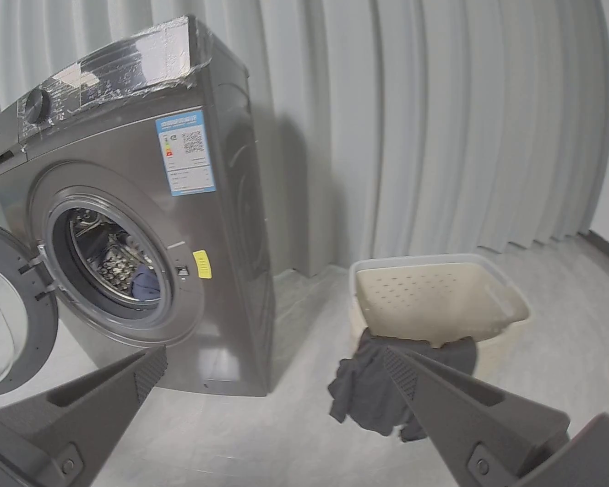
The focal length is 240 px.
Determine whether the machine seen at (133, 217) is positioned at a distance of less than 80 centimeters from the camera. Yes.
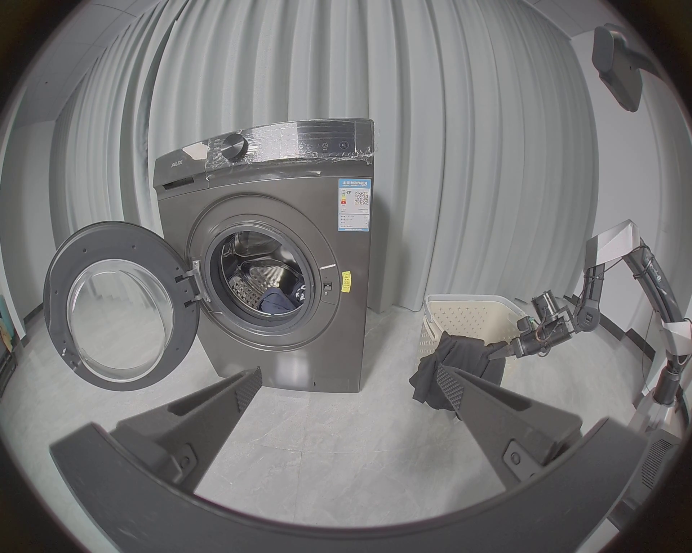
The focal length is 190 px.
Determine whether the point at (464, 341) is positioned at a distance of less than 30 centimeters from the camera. No.
